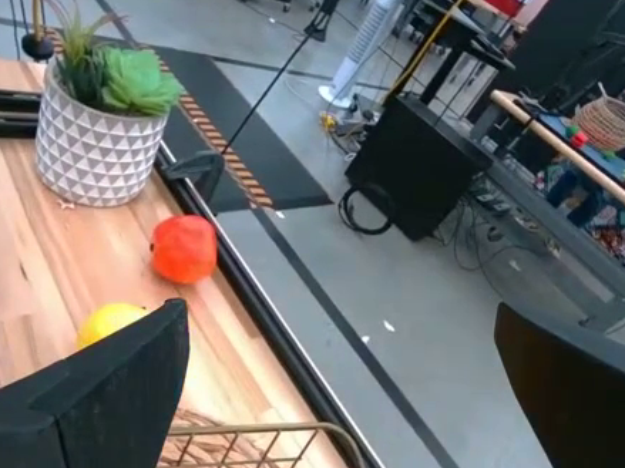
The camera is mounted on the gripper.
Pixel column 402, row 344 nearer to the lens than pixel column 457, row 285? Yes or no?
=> Yes.
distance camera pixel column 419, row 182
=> 2.41 meters.
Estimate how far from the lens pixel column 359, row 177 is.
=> 2.58 meters.
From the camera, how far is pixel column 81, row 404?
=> 0.06 meters.
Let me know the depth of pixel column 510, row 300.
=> 2.54 meters.
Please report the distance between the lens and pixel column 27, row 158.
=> 0.54 meters.
